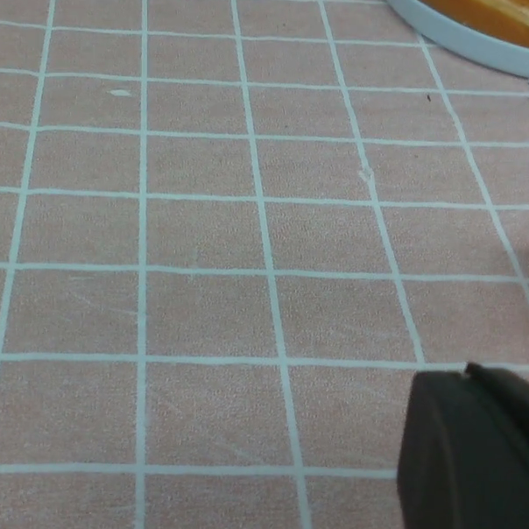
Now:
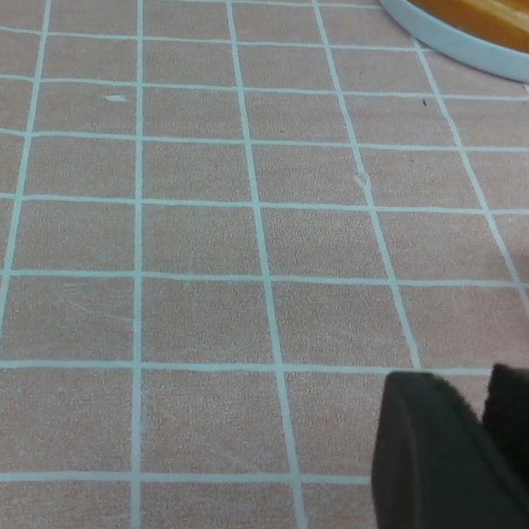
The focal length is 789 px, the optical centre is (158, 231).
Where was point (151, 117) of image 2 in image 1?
[156, 112]
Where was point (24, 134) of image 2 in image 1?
[29, 128]
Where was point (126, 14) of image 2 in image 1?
[130, 9]
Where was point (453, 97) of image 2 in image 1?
[457, 93]
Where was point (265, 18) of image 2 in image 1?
[270, 13]
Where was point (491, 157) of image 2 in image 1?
[495, 152]
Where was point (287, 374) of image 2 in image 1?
[291, 367]
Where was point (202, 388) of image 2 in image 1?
[206, 381]
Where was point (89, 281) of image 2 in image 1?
[94, 275]
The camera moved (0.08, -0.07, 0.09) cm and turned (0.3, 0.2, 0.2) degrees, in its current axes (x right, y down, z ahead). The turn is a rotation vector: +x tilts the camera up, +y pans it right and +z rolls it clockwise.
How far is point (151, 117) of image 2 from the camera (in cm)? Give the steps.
Same point in image 1: (156, 112)
Lens distortion: small
Corrected for the turn = (156, 112) rotated by (-0.3, -0.2, -0.2) degrees = (153, 116)
Parallax in x = 153 − 151 = 2 px, too small to triangulate
Depth ≈ 34.3 cm
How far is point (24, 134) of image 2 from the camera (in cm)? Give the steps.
Same point in image 1: (29, 128)
Lens distortion: small
Corrected for the turn = (29, 128) rotated by (-0.3, -0.2, -0.2) degrees = (26, 133)
Parallax in x = 26 − 24 = 2 px, too small to triangulate
Depth ≈ 32.8 cm
